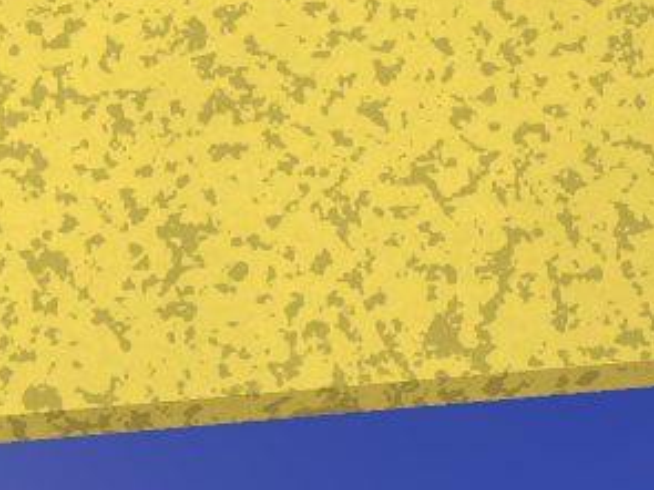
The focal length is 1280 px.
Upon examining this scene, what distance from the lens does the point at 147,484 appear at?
13.0cm

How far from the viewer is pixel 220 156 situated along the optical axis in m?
0.10

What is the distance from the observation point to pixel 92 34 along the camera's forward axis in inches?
3.86

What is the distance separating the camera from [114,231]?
96 mm

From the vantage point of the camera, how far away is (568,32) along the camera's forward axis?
0.10 metres

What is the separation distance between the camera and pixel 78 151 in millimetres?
97

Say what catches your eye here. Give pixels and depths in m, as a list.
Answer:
- sponge (131,25): 0.099 m
